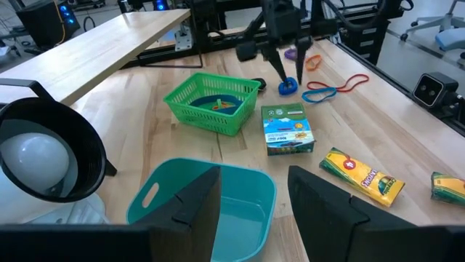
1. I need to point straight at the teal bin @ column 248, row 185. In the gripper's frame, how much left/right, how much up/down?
Right: 6 mm, then down: 103 mm.
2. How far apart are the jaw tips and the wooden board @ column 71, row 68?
387 mm.
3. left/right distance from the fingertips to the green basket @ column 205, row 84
Left: 72 mm.
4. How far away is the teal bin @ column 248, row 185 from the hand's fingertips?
184 mm.
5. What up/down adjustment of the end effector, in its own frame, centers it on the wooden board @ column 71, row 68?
Up: 27 mm.
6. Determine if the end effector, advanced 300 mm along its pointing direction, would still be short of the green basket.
Yes.
